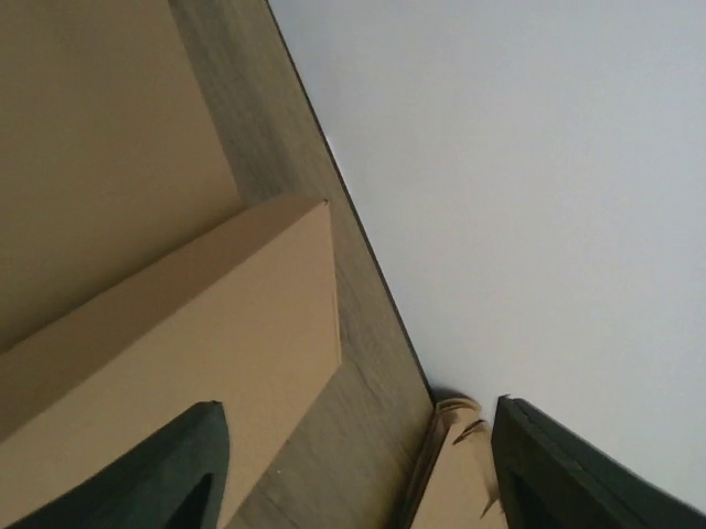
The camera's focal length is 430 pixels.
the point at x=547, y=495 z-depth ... 7 cm.
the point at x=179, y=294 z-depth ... 18 cm.
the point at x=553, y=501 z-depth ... 7 cm.
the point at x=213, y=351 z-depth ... 19 cm.
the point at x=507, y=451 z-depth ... 9 cm.
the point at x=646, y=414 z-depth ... 46 cm.
